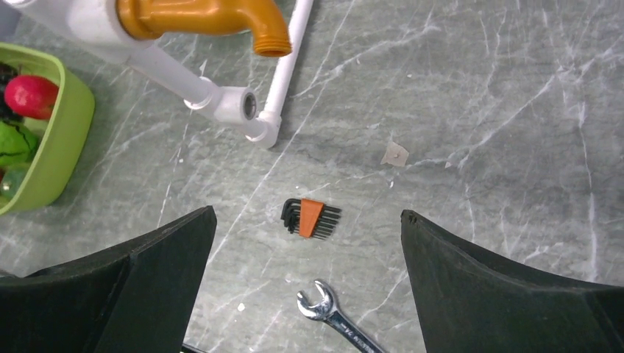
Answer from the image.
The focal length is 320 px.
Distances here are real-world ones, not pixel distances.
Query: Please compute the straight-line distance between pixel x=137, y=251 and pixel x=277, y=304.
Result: 36.8 cm
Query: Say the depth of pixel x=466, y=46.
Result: 42.8 cm
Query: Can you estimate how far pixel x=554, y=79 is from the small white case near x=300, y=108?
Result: Small white case not found
